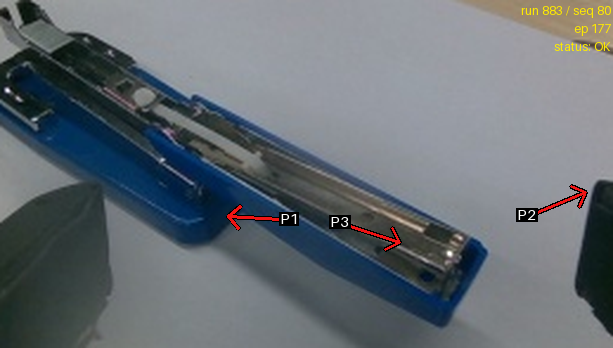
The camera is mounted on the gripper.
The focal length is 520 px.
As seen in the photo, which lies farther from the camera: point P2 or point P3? In terms of distance to the camera, between point P2 and point P3 the larger belongs to point P2.
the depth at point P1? Relative to the camera, point P1 sits at a depth of 18.4 cm.
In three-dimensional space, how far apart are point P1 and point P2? distance from point P1 to point P2 is roughly 13.7 cm
